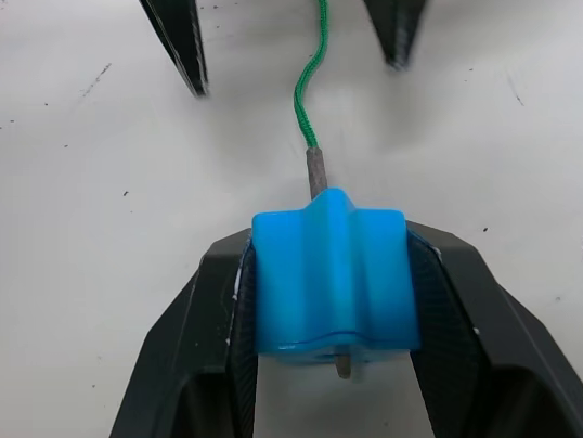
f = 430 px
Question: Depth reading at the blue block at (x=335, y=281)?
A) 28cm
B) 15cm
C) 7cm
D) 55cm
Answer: C

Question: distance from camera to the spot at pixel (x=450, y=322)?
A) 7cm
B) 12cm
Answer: A

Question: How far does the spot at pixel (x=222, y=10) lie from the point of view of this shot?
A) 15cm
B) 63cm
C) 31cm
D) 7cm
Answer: A

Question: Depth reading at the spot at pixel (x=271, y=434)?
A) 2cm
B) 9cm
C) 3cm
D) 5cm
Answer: B

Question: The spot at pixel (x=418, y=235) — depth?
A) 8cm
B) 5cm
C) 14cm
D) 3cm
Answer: A

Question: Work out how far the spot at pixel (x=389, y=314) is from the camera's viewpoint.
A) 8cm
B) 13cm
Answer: A

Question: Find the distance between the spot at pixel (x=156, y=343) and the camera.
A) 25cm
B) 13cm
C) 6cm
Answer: C

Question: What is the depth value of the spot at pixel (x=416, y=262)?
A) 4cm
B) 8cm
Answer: B

